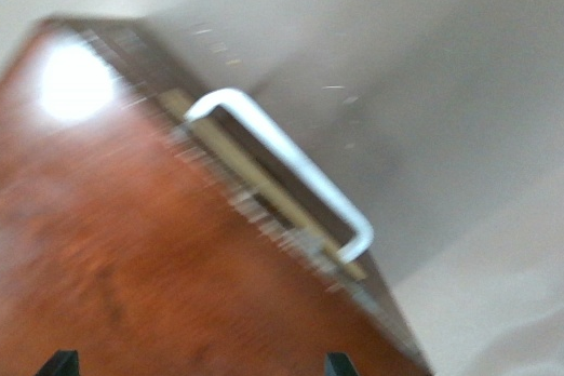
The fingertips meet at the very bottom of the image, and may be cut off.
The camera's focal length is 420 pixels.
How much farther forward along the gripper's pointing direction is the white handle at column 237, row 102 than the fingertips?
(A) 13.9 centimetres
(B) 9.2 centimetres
(A)
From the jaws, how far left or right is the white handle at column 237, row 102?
1.6 centimetres right
